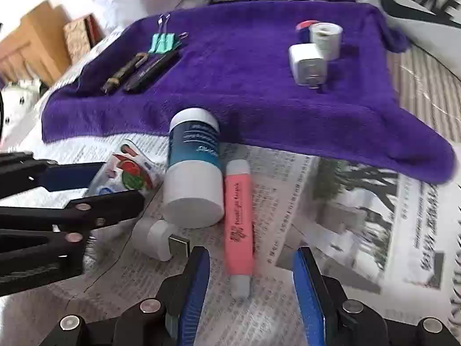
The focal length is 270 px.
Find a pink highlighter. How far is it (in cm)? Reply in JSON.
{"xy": [239, 196], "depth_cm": 16.2}
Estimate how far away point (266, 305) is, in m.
0.13
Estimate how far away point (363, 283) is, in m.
0.13
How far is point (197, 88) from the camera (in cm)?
24.7
